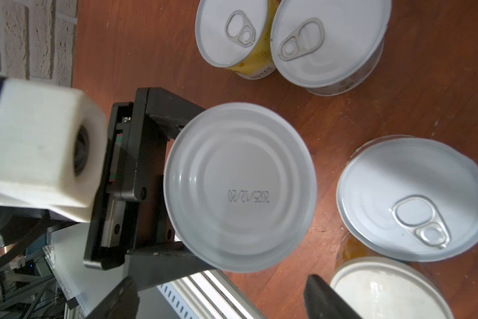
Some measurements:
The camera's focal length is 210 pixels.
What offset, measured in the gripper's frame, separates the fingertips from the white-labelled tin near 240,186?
About 1.0 cm to the right, 3.6 cm up and 2.3 cm forward.
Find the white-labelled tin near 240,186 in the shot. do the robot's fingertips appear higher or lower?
In the shot, the robot's fingertips appear lower than the white-labelled tin near 240,186.
